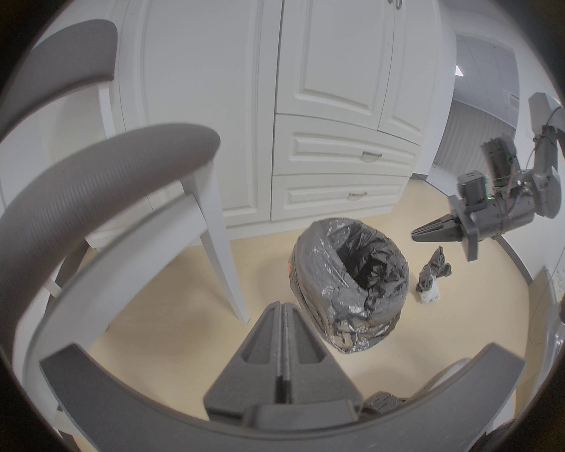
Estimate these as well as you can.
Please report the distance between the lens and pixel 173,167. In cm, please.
7.2 cm.
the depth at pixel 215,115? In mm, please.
307 mm.
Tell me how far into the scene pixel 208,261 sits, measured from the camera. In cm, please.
51.7 cm.
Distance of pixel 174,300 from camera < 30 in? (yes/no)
Yes.
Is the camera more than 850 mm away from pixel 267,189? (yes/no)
No.
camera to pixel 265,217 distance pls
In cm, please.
57.0 cm.
